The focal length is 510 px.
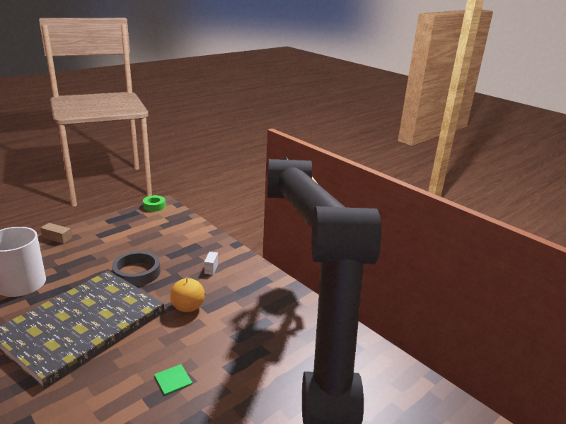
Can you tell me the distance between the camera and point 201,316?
0.941m

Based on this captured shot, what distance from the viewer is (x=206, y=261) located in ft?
3.443

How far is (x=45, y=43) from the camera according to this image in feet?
8.325

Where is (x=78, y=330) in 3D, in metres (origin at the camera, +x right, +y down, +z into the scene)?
(-0.347, 0.201, 0.861)

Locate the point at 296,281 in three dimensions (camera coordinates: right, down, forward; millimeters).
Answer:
(29, 145, 1053)

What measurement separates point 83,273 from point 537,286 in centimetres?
93.7

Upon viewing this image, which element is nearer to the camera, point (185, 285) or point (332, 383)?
point (332, 383)

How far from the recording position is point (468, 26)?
236.7 centimetres

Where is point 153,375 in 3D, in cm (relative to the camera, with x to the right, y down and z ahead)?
(-20.7, 26.1, 80.7)

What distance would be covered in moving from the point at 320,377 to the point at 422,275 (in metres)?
0.771

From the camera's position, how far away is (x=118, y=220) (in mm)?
1240

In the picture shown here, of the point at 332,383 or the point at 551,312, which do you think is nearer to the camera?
the point at 332,383

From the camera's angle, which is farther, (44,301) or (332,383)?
(44,301)

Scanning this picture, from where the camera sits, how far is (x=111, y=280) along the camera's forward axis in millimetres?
991

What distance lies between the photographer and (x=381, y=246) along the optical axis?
4.396ft

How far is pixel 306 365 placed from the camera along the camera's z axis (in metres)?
0.843

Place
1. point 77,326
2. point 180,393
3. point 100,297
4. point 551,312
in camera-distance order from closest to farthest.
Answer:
point 180,393, point 77,326, point 100,297, point 551,312

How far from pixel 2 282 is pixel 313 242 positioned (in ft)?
2.280

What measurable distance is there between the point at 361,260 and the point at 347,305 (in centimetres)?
5.2

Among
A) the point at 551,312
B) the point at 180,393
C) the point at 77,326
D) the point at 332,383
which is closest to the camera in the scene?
the point at 332,383

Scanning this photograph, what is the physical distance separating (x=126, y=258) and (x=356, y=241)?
0.695 metres

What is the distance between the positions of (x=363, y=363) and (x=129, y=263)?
53.3 centimetres

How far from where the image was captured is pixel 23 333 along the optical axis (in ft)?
2.783
